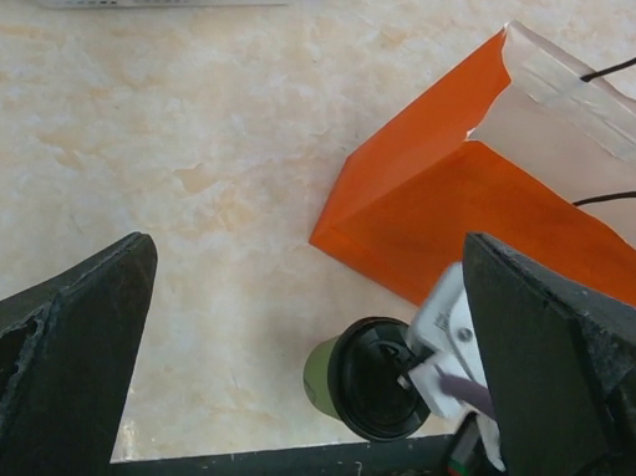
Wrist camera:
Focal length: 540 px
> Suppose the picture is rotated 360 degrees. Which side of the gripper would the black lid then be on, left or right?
Right
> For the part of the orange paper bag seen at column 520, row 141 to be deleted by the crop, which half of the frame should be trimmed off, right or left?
Right
